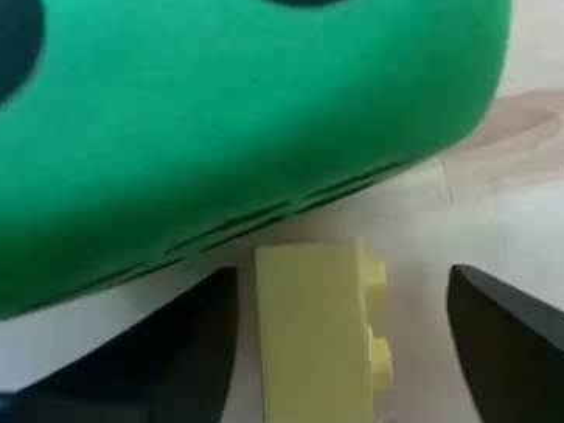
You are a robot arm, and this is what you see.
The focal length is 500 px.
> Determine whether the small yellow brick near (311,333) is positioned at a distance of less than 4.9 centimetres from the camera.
No
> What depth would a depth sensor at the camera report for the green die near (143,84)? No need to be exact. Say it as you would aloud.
Four centimetres
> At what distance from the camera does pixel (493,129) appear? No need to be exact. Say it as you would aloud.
Twelve centimetres
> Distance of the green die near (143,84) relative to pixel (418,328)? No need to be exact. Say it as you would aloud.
Ten centimetres
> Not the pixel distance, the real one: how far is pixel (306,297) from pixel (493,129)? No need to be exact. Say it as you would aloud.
Seven centimetres
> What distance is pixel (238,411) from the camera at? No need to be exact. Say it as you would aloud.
Twelve centimetres
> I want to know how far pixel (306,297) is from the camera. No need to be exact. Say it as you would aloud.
Nine centimetres
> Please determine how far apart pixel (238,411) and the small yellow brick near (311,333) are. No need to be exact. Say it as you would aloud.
Four centimetres
